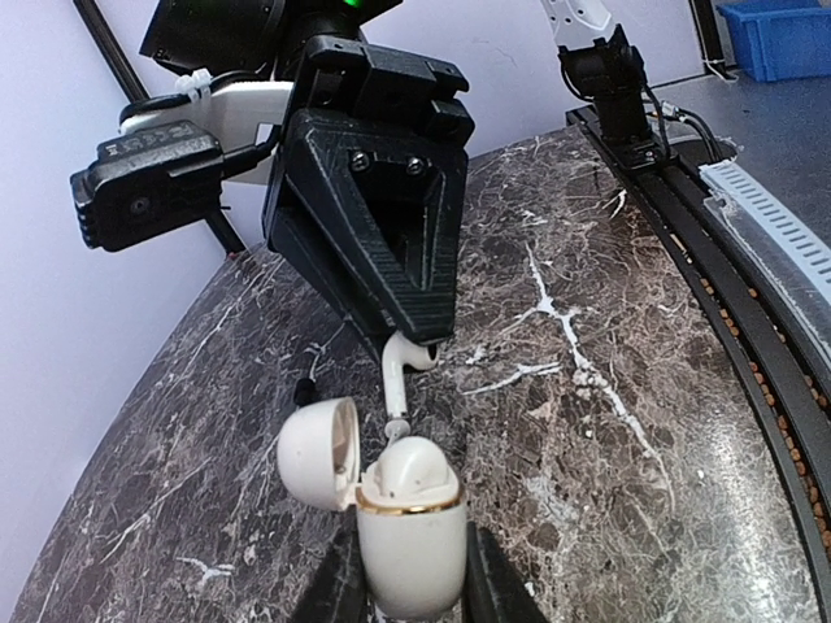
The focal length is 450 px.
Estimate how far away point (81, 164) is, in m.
0.60
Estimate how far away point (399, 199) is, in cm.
16.4
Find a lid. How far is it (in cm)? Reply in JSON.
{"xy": [318, 444], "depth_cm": 7.9}
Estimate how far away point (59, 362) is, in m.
0.50
